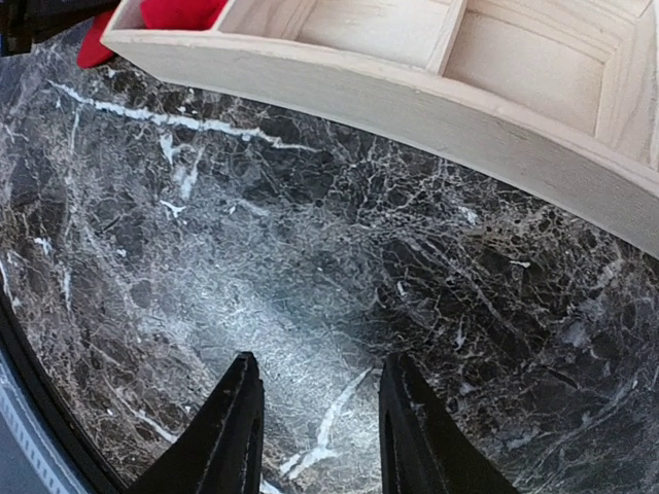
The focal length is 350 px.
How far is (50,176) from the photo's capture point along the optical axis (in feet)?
0.70

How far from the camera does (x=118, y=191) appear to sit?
187 millimetres

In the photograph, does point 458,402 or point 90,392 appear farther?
point 90,392

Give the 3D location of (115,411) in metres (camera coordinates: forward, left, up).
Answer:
(0.181, 0.129, -0.103)

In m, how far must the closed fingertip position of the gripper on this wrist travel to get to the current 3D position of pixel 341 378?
0.07

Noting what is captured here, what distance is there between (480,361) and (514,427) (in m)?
0.04

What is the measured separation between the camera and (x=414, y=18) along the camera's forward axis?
0.455ft

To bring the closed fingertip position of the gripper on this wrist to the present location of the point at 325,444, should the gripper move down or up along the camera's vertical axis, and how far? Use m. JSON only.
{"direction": "down", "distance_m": 0.059}

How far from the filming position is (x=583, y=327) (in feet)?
0.38

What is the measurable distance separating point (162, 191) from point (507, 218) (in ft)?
0.55

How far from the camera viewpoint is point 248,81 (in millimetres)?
137

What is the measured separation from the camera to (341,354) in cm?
14.3

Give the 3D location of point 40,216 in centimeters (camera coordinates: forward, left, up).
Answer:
(21.5, 21.7, 2.4)

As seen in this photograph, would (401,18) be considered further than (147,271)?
No

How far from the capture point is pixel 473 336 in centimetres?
12.9

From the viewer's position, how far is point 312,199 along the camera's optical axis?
5.94 inches

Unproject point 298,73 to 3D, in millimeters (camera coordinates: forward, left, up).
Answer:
(110, 7, 59)

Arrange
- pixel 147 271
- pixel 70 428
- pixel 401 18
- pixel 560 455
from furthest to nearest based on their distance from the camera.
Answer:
pixel 70 428 > pixel 147 271 > pixel 401 18 > pixel 560 455

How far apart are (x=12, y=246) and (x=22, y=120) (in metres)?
0.12

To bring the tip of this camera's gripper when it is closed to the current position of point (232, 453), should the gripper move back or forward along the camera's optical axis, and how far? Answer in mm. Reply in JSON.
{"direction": "back", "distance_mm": 25}

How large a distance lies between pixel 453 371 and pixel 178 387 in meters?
0.14

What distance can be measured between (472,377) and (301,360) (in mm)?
73

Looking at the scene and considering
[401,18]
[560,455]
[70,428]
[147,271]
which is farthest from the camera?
[70,428]

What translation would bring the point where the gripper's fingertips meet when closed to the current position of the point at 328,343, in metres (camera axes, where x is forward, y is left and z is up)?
(0.065, -0.003, -0.010)

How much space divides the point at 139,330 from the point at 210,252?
0.07m

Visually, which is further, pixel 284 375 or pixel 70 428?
pixel 70 428

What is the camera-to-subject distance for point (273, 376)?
5.97 inches
